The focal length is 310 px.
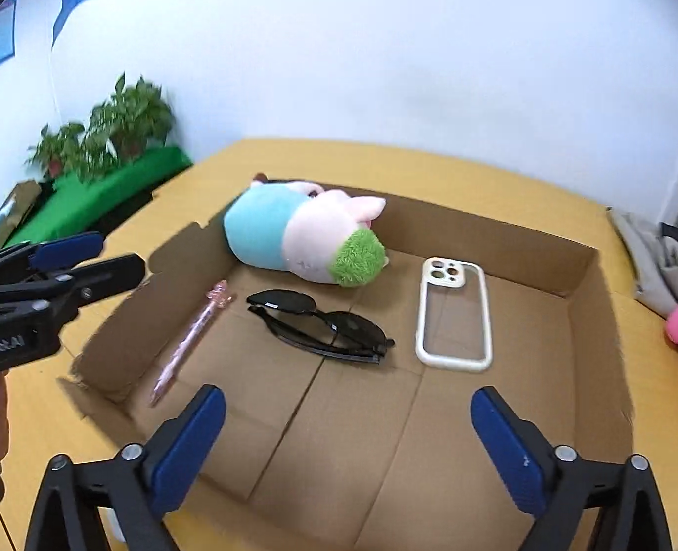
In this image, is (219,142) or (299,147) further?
(219,142)

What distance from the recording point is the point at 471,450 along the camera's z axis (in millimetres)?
198

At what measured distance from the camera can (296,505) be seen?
17.5cm

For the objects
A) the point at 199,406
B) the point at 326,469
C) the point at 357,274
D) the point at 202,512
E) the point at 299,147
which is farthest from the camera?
the point at 299,147

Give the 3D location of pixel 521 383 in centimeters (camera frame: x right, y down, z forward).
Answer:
(17.3, 9.9, 23.7)

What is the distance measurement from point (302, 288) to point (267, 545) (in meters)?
0.266

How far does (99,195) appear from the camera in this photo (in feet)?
2.479

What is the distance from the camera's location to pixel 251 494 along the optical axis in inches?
7.12

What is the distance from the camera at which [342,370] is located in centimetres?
26.3

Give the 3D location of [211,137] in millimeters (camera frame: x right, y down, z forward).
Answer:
(-453, -498, 941)

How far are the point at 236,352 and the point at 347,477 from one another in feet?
0.519

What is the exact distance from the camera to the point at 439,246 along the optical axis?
35.7 cm

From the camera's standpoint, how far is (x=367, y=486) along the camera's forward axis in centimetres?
18.5

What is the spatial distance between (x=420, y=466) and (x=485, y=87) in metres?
0.735

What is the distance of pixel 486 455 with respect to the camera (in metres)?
0.192

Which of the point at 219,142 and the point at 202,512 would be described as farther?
the point at 219,142

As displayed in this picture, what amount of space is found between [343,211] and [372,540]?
29.1 cm

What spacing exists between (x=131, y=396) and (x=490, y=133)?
0.830m

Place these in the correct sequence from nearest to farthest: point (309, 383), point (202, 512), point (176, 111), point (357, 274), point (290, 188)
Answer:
point (202, 512) → point (309, 383) → point (357, 274) → point (290, 188) → point (176, 111)

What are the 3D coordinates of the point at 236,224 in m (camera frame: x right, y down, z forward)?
(-0.113, -0.057, 0.321)

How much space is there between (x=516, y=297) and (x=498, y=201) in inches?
10.75

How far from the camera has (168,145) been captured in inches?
40.51

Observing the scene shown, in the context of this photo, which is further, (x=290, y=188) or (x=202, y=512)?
(x=290, y=188)
